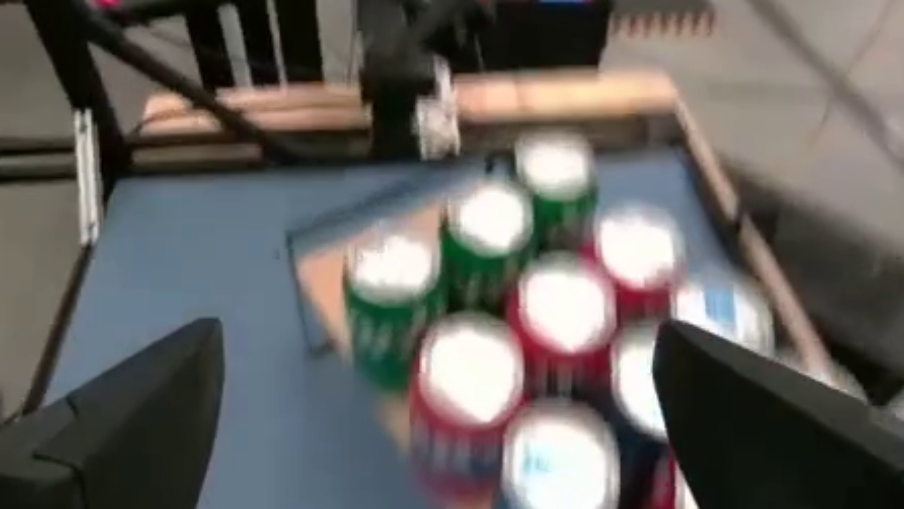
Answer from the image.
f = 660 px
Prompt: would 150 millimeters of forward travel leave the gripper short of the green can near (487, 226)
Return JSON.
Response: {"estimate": true}

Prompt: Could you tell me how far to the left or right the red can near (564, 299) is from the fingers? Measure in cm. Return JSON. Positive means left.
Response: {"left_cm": -8.4}

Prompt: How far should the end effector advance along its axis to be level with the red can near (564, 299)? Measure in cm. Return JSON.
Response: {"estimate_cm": 21.6}

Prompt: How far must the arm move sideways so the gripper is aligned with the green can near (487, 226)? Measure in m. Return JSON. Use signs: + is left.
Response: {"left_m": -0.050}

